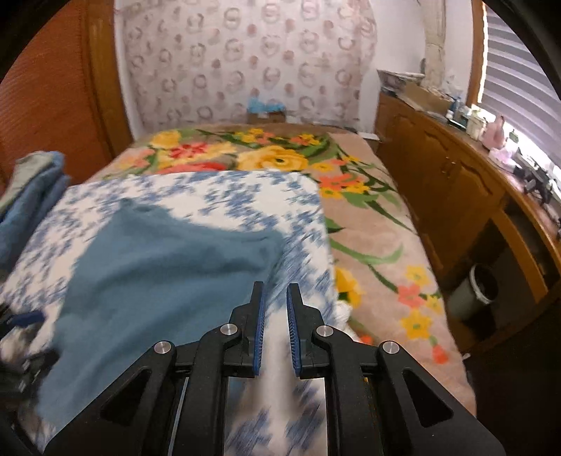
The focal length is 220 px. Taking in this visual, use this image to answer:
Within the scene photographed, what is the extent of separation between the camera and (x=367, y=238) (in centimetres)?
58.2

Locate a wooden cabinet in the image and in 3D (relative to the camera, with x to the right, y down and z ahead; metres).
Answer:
(456, 182), at (0.920, -0.253, 0.786)

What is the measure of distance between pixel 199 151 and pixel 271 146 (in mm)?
377

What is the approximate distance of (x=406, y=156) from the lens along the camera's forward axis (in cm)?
127.0

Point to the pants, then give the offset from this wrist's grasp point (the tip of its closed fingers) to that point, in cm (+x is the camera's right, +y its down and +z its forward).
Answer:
(158, 274), offset (-11.3, 0.3, 5.4)

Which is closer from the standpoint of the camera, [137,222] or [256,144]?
[137,222]

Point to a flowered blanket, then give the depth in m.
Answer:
(281, 158), 0.938 m

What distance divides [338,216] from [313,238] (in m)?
0.46

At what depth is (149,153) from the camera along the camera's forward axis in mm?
1014

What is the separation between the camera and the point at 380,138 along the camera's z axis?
1672mm

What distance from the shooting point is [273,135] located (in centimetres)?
111.7

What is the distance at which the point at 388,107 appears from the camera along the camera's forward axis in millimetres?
1420

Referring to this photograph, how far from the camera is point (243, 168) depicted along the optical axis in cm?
88.6

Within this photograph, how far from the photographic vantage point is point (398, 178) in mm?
1422

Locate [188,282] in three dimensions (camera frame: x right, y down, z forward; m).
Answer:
(-0.078, 0.045, 0.180)

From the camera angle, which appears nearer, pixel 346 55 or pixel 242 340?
pixel 242 340

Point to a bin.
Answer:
(480, 284)

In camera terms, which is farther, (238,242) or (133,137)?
(133,137)

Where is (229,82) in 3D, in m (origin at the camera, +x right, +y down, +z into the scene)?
(-0.404, -1.330, 1.550)

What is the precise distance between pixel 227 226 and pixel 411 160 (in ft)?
4.86

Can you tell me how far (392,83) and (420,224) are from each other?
122.7cm
